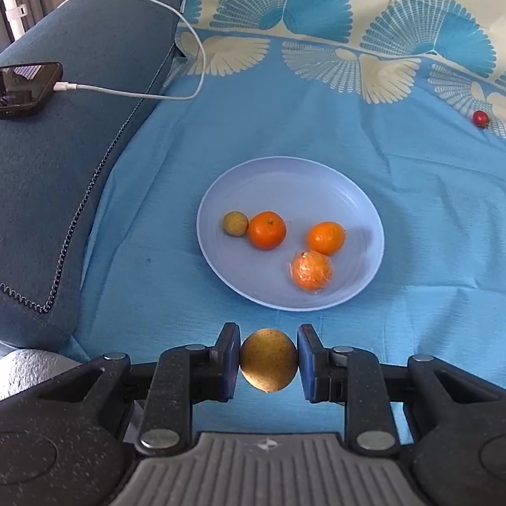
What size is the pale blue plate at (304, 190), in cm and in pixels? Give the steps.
True size ≈ 19.8 cm
Opposite edges: (197, 234), (383, 234)
Size in the image = 383 − 197 = 186 px
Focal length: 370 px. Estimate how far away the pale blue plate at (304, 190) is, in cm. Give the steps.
Distance from the camera = focal length × true size / size in the image = 370 × 19.8 / 186 = 39.4 cm
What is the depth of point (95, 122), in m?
0.360
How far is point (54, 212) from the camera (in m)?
0.303
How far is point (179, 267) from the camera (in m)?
0.366
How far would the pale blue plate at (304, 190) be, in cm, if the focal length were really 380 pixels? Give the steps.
Distance from the camera = focal length × true size / size in the image = 380 × 19.8 / 186 = 40.5 cm
